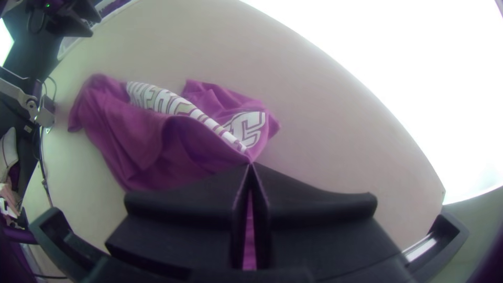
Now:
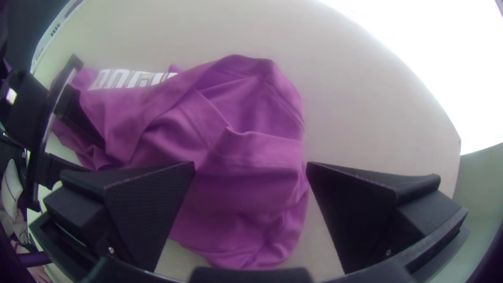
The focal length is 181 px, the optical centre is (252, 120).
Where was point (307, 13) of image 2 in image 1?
[327, 76]
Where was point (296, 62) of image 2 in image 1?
[312, 120]
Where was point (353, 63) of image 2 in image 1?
[356, 124]
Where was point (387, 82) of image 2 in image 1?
[381, 141]
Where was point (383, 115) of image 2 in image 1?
[373, 167]
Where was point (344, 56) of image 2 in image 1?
[350, 117]
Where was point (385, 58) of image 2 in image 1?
[384, 120]
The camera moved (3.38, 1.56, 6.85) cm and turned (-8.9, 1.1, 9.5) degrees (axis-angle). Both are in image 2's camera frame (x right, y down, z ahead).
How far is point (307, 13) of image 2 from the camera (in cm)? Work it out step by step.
Match in image 1: (327, 76)
Lens distortion: too large to triangulate
Estimated depth ≈ 26.3 cm
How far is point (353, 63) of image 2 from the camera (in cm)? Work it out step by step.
Match in image 1: (356, 124)
Lens distortion: too large to triangulate
Estimated depth ≈ 23.7 cm
